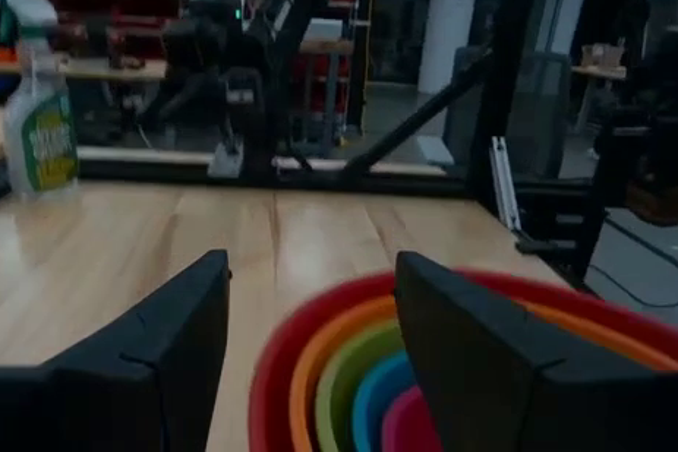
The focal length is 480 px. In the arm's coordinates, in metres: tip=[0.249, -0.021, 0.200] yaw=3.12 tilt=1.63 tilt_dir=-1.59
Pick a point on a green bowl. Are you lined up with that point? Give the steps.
Green bowl: pixel (375, 343)
Going straight down, the gripper lands: below the image
Offset right in the image ≈ 0.055 m
Offset up in the image ≈ 0.150 m
Image right, in the arm's axes = (cos(yaw), sin(yaw)) = (cos(3.12), sin(3.12)) = (-1.000, 0.022)
Image up, in the arm's axes = (-sin(yaw), cos(yaw)) = (-0.022, -1.000)
Move = offset right × image right + offset up × image up = 0.055 × (-1.000, 0.022) + 0.150 × (-0.022, -1.000) = (-0.058, -0.149) m
New position = tip + move = (0.249, -0.021) + (-0.058, -0.149) = (0.191, -0.170) m
Distance to move = √((-0.058)² + (-0.149)²) = 0.160 m
Lined up (within 0.02 m)? 0.160 ≥ 0.02, so no
